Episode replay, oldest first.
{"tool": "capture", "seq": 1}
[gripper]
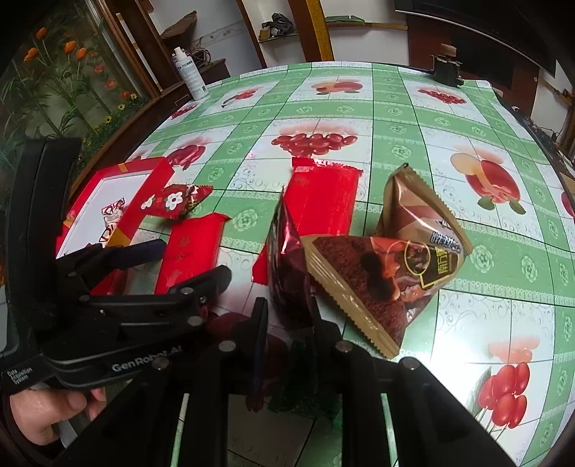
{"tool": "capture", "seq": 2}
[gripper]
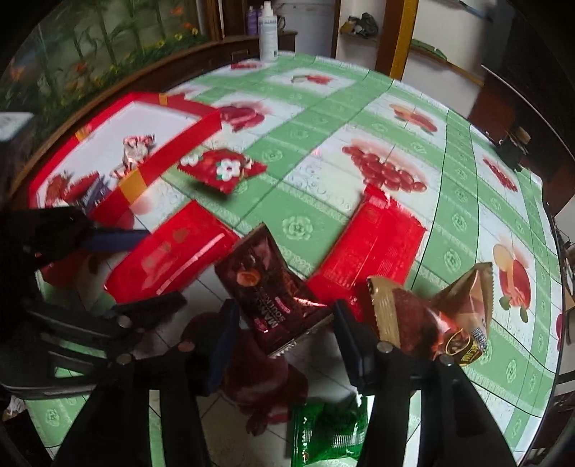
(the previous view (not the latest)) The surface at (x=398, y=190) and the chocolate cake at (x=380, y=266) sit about 0.039m from each other.
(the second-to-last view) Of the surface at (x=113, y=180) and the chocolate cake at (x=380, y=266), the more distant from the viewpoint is the surface at (x=113, y=180).
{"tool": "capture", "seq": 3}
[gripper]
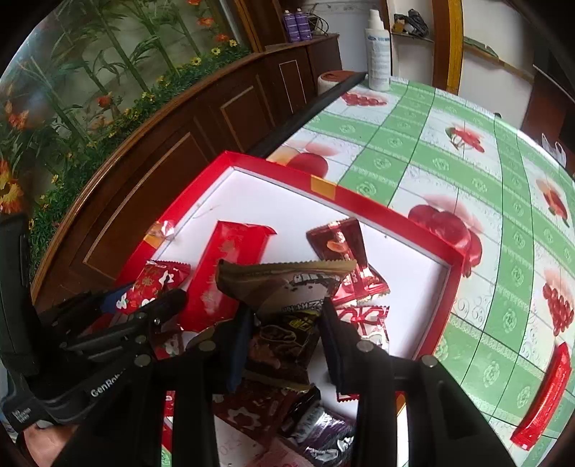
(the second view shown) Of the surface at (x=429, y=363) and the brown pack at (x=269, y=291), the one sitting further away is the brown pack at (x=269, y=291).
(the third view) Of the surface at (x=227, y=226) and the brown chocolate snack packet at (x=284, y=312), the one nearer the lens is the brown chocolate snack packet at (x=284, y=312).
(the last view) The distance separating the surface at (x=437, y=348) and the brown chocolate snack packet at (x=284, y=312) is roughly 0.128m.
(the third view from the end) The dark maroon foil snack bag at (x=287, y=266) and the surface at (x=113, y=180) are 0.429m apart.
